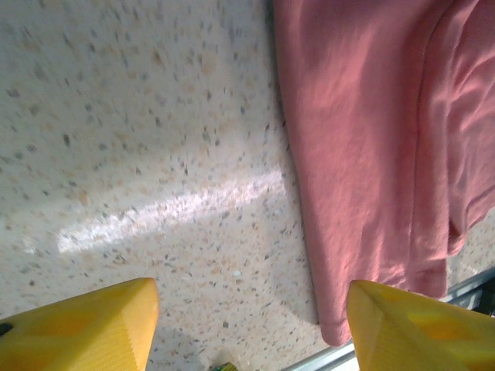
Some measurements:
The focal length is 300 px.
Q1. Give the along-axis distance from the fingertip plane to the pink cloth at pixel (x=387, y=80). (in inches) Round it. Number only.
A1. 4

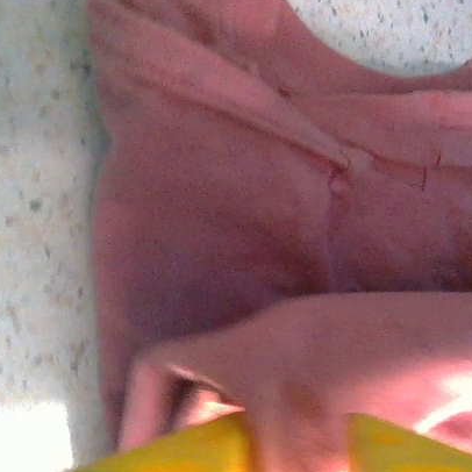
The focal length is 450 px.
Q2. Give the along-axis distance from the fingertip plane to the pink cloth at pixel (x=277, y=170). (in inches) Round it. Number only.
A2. 4

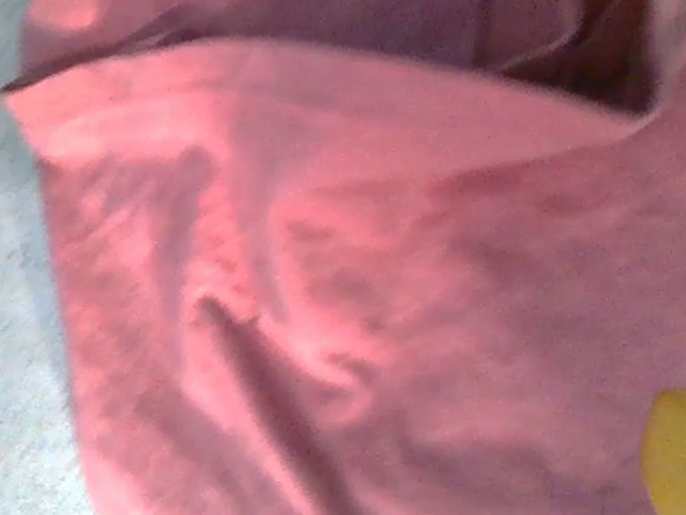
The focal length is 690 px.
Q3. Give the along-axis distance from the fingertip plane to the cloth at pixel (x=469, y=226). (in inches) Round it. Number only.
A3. 4

